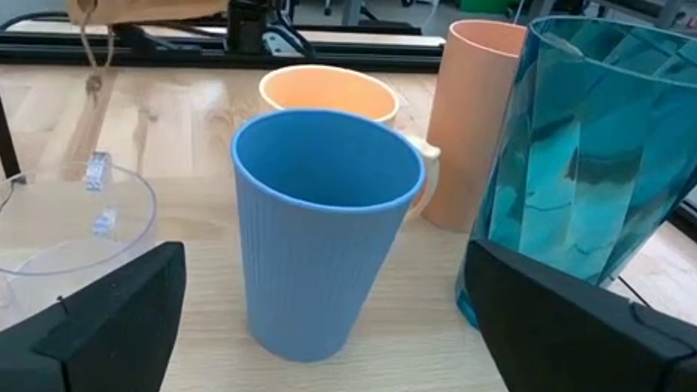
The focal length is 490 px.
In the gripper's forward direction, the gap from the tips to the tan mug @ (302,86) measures 23.5 cm.
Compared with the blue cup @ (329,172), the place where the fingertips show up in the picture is lower.
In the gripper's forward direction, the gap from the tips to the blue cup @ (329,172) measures 13.8 cm.
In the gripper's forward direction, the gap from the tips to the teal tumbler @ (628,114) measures 7.5 cm.
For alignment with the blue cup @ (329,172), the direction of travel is right.
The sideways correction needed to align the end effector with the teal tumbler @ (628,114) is 11.7 cm to the right.
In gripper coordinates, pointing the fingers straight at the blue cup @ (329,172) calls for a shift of 1.5 cm to the right and 3.0 cm down.
